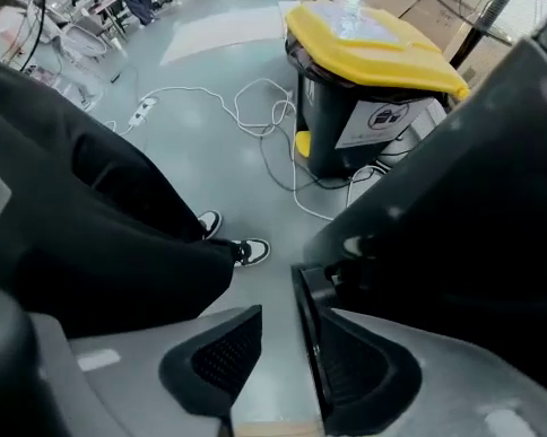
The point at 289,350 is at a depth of 58.8cm.
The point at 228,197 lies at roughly 73.0cm from the camera.
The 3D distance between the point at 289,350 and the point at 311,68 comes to 89.7cm.
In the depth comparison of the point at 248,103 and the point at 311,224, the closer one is the point at 311,224.
